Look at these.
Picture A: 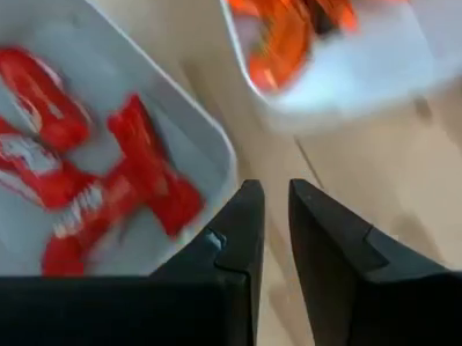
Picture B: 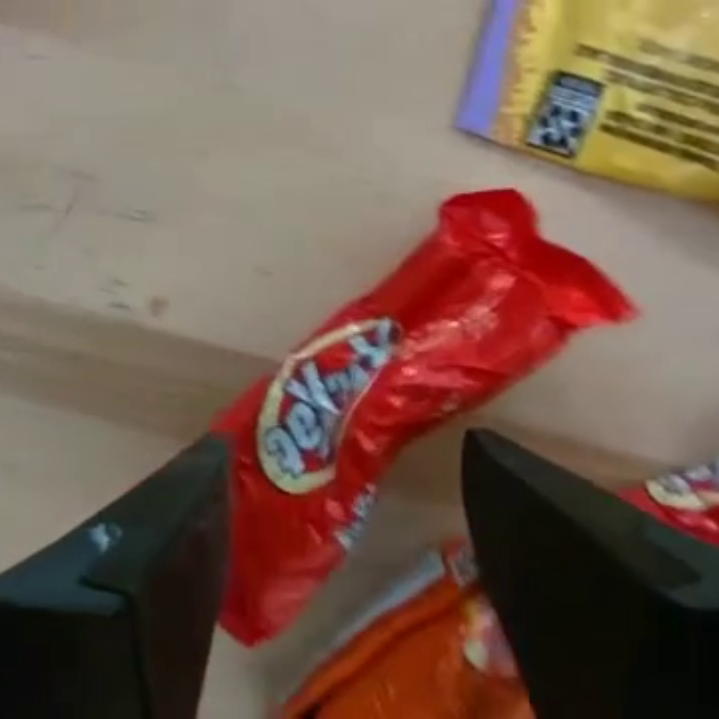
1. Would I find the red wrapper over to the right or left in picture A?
left
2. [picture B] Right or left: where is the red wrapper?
right
